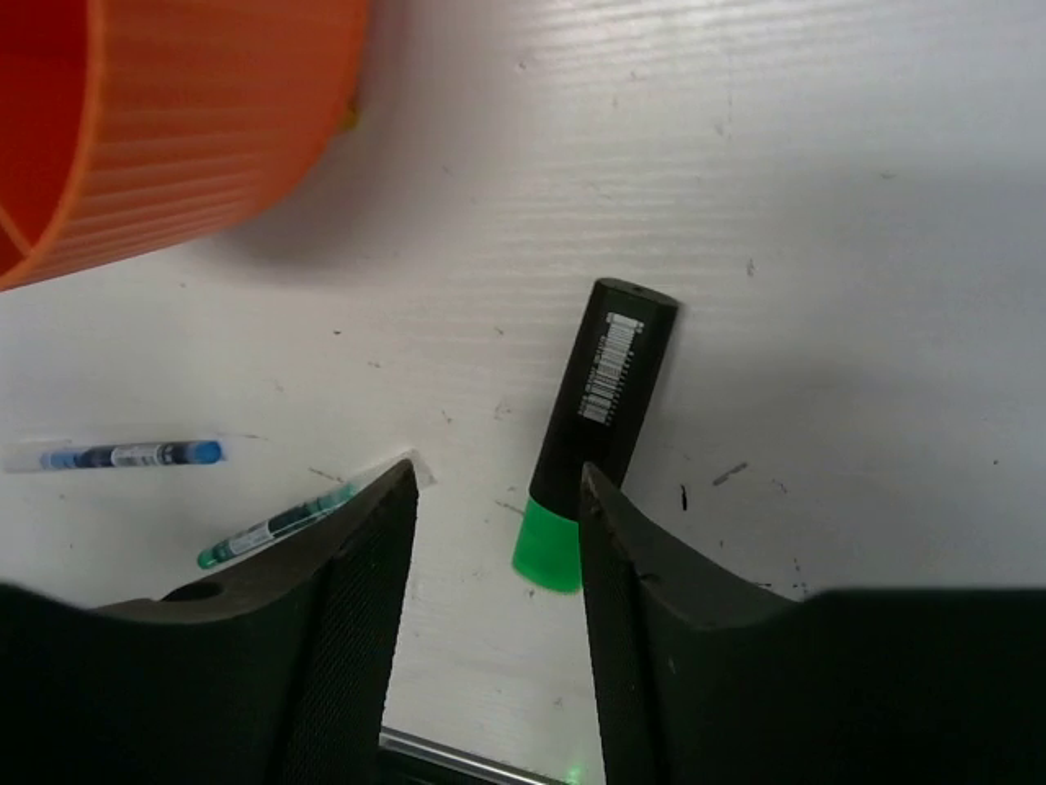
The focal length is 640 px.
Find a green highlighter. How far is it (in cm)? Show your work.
Pixel: (612, 372)
Endpoints: (550, 423), (634, 450)
Apparent span = √((634 − 550)² + (450 − 423)²) = 88 px
Actual span ≈ 2.6 cm
Depth = focal length × actual span / apparent span = 640 × 2.6 / 88 = 18.9 cm
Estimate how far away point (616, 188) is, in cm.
17.0
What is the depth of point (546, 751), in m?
0.277
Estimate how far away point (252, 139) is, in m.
0.137
